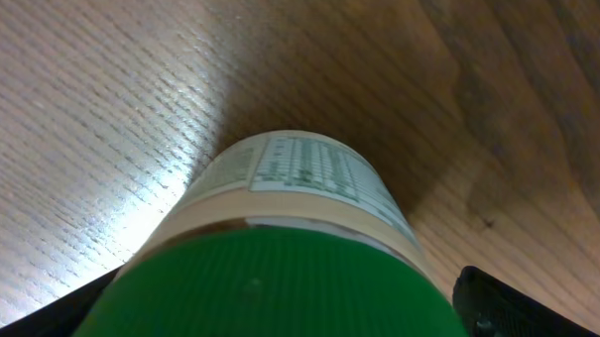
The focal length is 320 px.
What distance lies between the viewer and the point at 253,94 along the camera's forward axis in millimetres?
99

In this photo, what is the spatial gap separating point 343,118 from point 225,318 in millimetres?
72

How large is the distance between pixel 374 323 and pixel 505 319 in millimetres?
45

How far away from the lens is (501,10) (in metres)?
0.088

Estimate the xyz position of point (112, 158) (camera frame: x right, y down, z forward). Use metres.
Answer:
(-0.062, -0.003, 0.108)

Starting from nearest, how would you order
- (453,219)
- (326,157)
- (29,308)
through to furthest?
(326,157), (453,219), (29,308)

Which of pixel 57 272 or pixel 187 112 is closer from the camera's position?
pixel 187 112

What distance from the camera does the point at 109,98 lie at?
0.100 metres

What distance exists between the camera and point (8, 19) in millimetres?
93

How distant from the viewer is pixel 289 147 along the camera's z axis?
0.089 meters

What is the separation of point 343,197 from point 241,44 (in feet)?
0.181

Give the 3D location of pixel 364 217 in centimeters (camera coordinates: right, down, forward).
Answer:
(1.3, 1.0, 6.6)

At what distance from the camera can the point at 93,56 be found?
9.6 cm

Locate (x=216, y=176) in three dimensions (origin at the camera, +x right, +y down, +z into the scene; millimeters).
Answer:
(-21, 2, 80)

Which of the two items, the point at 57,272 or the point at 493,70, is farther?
the point at 57,272

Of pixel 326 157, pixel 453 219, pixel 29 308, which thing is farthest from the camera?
pixel 29 308

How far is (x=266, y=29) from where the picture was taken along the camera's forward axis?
0.301 feet

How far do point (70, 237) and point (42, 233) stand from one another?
1.1cm

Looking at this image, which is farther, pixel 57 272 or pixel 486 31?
pixel 57 272

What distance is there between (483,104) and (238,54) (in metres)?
0.075

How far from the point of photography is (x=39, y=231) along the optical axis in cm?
12.0

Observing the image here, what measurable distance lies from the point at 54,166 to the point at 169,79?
5.2cm

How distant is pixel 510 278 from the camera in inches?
4.75
